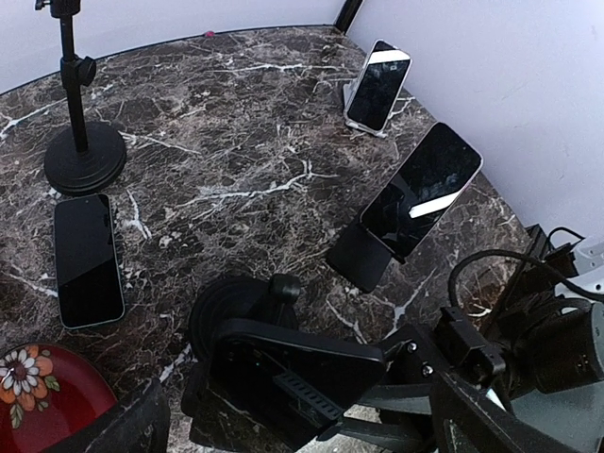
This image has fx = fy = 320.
From fingertips to the white-edged phone located at (87, 260), what's the distance? Give it in inches. Tell me briefly.
=> The white-edged phone located at (87, 260) sits 11.5 inches from the gripper's fingertips.
